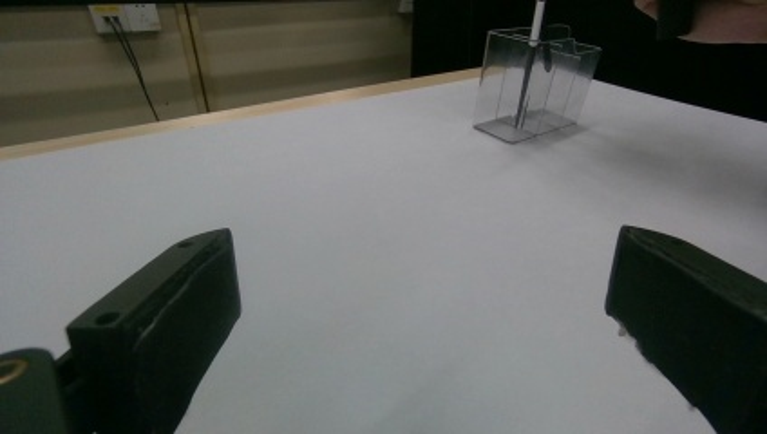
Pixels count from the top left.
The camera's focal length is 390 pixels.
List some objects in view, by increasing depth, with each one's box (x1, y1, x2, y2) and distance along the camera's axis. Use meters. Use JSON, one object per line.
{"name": "clear acrylic pen holder", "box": [474, 25, 601, 143], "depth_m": 0.379}
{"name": "pen", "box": [514, 0, 546, 128], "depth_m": 0.385}

